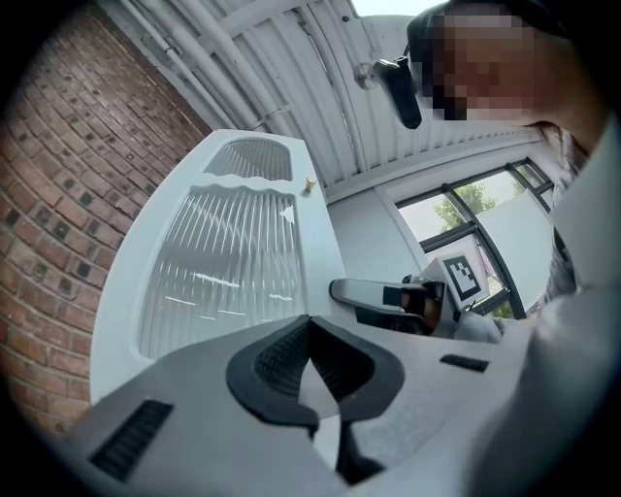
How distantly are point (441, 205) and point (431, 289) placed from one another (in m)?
2.322

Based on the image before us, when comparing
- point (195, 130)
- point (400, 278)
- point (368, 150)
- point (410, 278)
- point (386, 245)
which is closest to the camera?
point (410, 278)

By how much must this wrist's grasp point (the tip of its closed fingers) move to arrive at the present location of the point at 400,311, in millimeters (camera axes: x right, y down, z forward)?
(83, 12, 17)

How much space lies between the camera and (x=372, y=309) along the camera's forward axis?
13.4 cm

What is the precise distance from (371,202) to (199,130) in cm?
179.7

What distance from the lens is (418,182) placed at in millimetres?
1602

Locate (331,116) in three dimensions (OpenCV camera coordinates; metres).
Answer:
(0.212, -1.301, 1.176)

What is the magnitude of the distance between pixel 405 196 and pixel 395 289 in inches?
86.16

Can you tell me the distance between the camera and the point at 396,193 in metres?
1.720

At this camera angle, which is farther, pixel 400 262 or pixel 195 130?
pixel 400 262

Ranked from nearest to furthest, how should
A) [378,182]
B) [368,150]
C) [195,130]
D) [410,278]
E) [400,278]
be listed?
[410,278] < [195,130] < [400,278] < [368,150] < [378,182]

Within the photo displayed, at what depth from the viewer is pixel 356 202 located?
69.22 inches

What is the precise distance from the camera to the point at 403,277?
1.148 m

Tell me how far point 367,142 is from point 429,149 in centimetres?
99.0

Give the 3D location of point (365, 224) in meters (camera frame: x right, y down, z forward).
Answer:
(0.612, -0.244, 1.558)

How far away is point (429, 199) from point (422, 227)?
1.723 ft

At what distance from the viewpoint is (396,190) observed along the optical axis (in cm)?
168.3

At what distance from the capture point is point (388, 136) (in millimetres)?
1362

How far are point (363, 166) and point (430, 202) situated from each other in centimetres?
109.4

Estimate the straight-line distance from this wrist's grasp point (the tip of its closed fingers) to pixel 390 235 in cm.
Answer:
151.5

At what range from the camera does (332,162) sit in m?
1.633

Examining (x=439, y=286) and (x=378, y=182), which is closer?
(x=439, y=286)

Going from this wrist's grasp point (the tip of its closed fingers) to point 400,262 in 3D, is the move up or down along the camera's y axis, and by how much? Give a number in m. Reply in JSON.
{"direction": "down", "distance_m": 0.094}

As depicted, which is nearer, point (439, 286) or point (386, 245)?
point (439, 286)

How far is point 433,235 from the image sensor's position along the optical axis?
58.93 inches

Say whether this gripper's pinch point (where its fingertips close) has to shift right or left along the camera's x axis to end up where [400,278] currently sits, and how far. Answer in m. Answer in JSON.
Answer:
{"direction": "right", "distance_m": 0.785}

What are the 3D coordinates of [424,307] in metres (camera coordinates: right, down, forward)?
(0.127, 0.067, 0.131)
